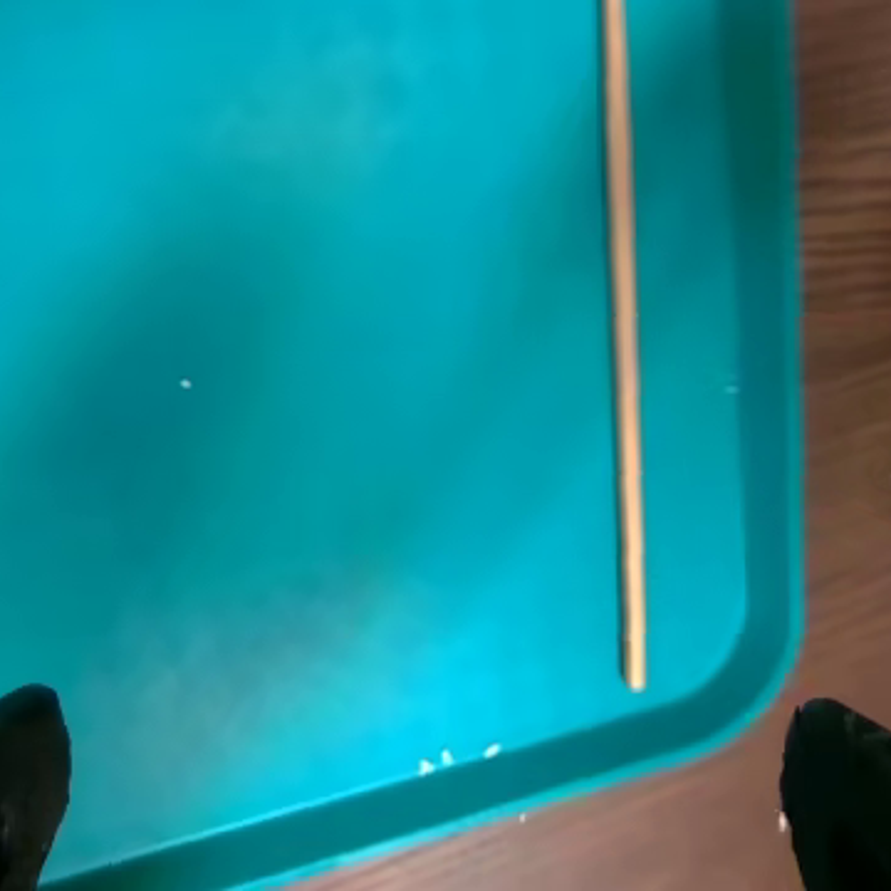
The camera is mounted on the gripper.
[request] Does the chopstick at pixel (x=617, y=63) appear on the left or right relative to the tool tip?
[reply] Right, no doubt.
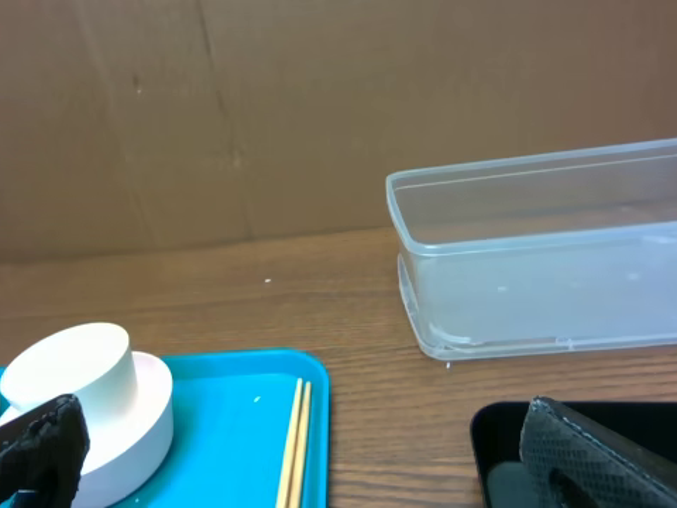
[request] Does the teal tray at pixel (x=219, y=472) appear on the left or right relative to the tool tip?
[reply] Left, no doubt.
